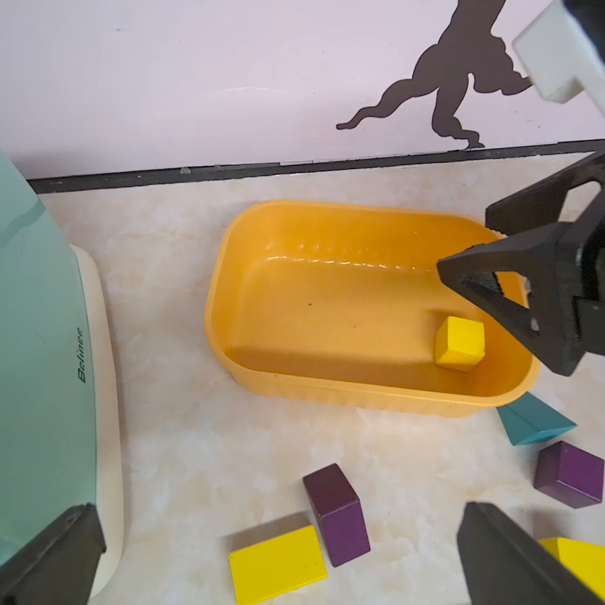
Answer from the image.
Input: In the photo, is the yellow block @ (281, 564) further right or further left than the yellow cube @ (461, 343)?
(A) right (B) left
Output: B
Input: Vertical direction only, in the image: which way is the yellow cube @ (461, 343) from the yellow block @ (281, 564), up or down?
(A) up (B) down
Output: A
